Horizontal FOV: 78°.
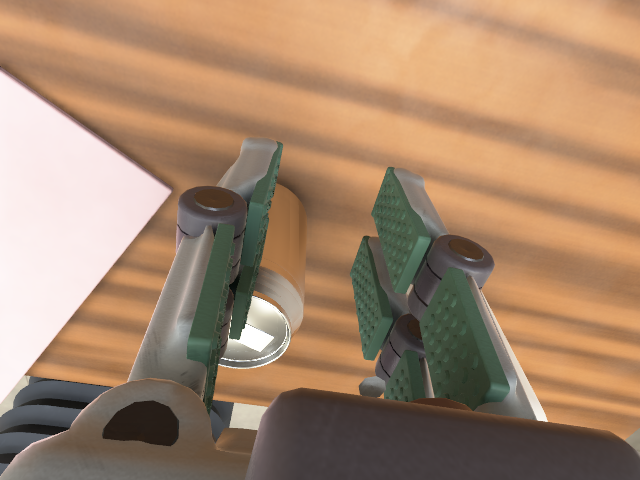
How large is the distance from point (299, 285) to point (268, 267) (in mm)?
23

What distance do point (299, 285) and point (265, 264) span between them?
24mm

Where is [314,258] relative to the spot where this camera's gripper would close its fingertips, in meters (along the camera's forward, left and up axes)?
(0.183, 0.005, -0.015)

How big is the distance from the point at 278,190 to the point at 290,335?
0.104 meters

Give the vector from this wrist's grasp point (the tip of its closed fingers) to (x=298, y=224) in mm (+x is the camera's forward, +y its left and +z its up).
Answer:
(113, 14, 10)

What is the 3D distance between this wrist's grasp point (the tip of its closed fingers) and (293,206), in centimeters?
12.6

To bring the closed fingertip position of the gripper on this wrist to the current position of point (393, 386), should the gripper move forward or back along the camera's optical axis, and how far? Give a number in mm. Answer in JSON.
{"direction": "back", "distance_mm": 26}

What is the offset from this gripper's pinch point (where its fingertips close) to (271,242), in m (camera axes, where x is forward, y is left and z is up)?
(0.075, 0.026, -0.001)

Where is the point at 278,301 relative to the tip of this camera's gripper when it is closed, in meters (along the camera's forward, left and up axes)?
(0.054, 0.020, -0.030)

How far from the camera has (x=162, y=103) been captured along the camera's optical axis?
25.0 cm

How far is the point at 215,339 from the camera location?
0.062m

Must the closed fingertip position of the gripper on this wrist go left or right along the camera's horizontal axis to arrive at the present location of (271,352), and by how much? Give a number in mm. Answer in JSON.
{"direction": "left", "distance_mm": 26}

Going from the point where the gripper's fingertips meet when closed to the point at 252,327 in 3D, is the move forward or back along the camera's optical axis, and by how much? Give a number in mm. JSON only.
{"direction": "forward", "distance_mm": 60}

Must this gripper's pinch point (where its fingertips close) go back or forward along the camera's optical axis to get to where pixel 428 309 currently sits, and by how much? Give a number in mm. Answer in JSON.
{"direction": "back", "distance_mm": 36}

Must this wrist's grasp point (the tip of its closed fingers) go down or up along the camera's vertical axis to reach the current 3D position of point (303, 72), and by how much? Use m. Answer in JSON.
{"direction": "up", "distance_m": 0.102}

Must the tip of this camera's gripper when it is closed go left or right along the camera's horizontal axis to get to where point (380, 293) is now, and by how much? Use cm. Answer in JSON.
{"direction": "right", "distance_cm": 2.0}

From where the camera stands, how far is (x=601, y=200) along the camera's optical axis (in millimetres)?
291

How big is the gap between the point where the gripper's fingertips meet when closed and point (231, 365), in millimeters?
111

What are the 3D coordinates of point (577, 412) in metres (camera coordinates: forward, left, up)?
(0.442, -0.290, -0.194)

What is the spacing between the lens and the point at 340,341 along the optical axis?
1.229ft
